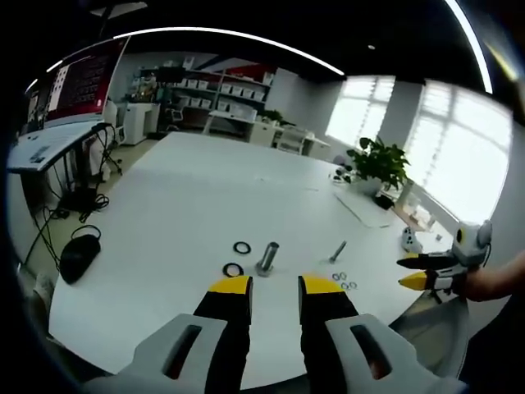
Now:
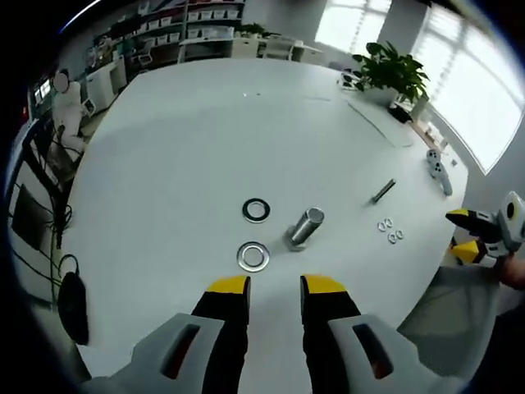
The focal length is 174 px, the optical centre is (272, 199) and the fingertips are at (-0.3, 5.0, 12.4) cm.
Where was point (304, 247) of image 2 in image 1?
[269, 274]
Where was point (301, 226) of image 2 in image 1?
[266, 254]
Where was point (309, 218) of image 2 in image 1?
[270, 246]
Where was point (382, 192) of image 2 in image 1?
[337, 252]
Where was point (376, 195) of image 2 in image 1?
[333, 255]
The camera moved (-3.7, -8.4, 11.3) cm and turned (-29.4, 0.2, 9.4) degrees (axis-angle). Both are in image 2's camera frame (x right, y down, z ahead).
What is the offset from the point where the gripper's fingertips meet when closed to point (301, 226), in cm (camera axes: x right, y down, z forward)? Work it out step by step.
Same point in image 1: (266, 254)
Lens distortion: small
Corrected for the turn = (266, 254) rotated by (29.4, -0.2, -9.4) degrees = (267, 163)
Parallax in y = 163 − 226 = -63 px
Pixels from centre = 163 − 199 = -36 px
Depth = (focal length × move down − pixels from centre × move ahead) ÷ parallax = (174 × (-8.4) − (-36) × 11.3) ÷ (-63) = (-1461.6 − (-406.8)) ÷ (-63) = -1054.8 ÷ (-63) = 16.7 cm
Right of the camera = (x − centre x) × depth ÷ focal length = (301 − 272) × 16.7 ÷ 174 = 2.8 cm
Down from the camera = (y − centre y) × depth ÷ focal length = (226 − 199) × 16.7 ÷ 174 = 2.6 cm
From the fingertips = (right, down, depth) − fingertips = (2.8, 2.6, 16.7) − (-0.3, 5.0, 12.4) = (3.1, -2.4, 4.3) cm
Between the fingers? no
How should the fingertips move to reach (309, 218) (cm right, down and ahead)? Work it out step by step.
Same point in image 1: (270, 246)
Lens distortion: small
Corrected for the turn = (270, 246) rotated by (29.4, -0.2, -9.4) degrees = (270, 155)
Parallax in y = 155 − 218 = -63 px
Pixels from centre = 155 − 199 = -44 px
Depth = (focal length × move down − pixels from centre × move ahead) ÷ parallax = (174 × (-8.4) − (-44) × 11.3) ÷ (-63) = (-1461.6 − (-497.2)) ÷ (-63) = -964.4 ÷ (-63) = 15.3 cm
Right of the camera = (x − centre x) × depth ÷ focal length = (309 − 272) × 15.3 ÷ 174 = 3.3 cm
Down from the camera = (y − centre y) × depth ÷ focal length = (218 − 199) × 15.3 ÷ 174 = 1.7 cm
From the fingertips = (right, down, depth) − fingertips = (3.3, 1.7, 15.3) − (-0.3, 5.0, 12.4) = (3.6, -3.3, 2.9) cm
Between the fingers? no
